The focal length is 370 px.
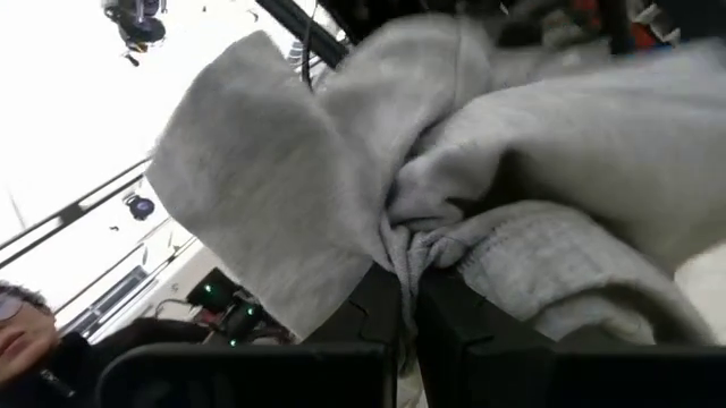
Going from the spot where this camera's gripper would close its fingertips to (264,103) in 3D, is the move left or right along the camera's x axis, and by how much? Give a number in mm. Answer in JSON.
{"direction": "left", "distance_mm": 36}

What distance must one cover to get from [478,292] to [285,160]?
0.191ft

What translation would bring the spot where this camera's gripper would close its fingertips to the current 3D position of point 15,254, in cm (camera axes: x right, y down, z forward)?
(-193.2, 24.6, 188.6)

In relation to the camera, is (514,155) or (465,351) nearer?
(465,351)

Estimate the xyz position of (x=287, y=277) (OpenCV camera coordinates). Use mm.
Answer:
(-21, 19, 100)

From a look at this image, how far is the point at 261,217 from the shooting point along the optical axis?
100 millimetres

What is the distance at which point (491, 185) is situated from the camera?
9.0 cm

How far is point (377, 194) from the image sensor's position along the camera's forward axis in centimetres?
9.4

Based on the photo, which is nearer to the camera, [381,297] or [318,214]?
[381,297]

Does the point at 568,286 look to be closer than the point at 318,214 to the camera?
Yes

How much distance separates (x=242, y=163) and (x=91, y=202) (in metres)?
2.81

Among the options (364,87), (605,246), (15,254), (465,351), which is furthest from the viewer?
(15,254)

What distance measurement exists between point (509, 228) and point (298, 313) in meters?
0.06

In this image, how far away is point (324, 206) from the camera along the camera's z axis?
0.316ft

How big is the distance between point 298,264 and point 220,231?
0.03 metres

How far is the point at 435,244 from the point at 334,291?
2.9 centimetres

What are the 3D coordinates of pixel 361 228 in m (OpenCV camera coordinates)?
(-0.001, 0.006, 0.093)

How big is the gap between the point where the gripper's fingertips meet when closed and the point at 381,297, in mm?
34

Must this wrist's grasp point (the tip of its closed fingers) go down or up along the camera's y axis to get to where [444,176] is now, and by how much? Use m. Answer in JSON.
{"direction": "up", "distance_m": 0.026}

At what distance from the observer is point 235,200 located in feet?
0.33

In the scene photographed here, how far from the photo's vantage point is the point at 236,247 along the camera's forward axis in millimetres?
103

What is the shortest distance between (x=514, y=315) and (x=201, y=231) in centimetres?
8.4

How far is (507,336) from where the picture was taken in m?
0.06

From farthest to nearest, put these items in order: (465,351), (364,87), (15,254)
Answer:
(15,254) → (364,87) → (465,351)

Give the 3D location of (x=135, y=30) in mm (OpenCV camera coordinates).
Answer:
(-1599, -1238, 2533)

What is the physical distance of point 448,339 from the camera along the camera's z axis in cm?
6.6

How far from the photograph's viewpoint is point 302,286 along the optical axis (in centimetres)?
9.9
